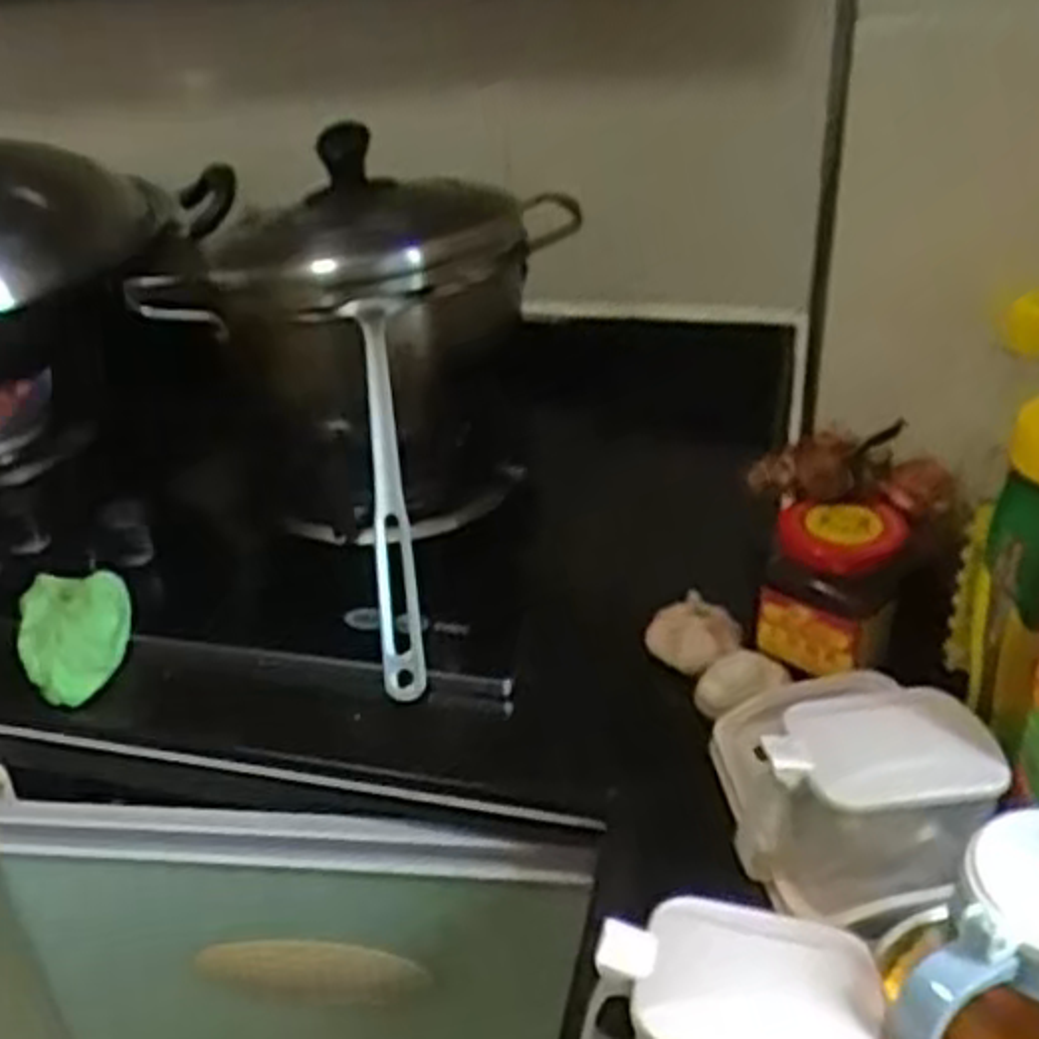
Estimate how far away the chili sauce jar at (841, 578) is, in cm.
73.1
